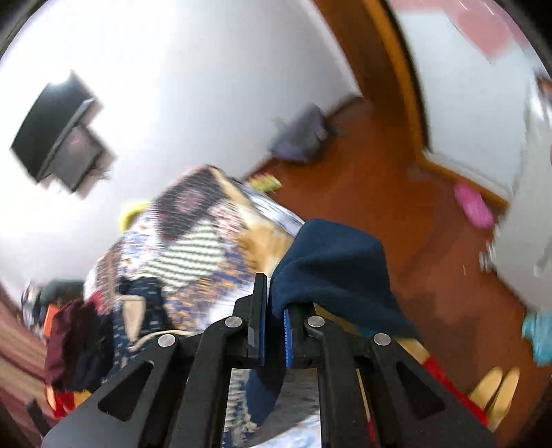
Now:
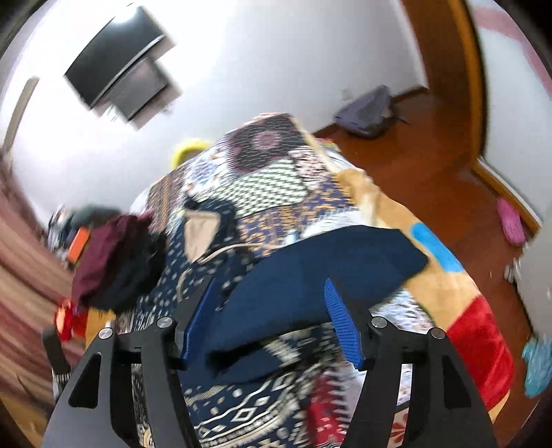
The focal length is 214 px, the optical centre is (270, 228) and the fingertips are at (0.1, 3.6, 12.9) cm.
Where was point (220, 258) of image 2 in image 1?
[145, 346]
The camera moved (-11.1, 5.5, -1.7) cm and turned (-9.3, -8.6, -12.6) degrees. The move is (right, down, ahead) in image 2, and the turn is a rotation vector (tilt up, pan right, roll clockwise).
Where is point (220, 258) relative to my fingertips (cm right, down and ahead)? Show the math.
Same point in image 1: (145, 346)
Lens distortion: too large to triangulate
Depth by eye ≈ 35.0 cm
Right of the camera = (x − centre x) × depth / focal length = (220 − 270) × 35.0 / 214 = -8.2 cm
Down from the camera = (y − centre y) × depth / focal length = (258 − 228) × 35.0 / 214 = 4.9 cm
Offset = (right, down, depth) − fingertips = (-8.2, 4.9, 35.0) − (0.1, 3.6, 12.9) = (-8.3, 1.3, 22.1) cm
Between the fingers? no
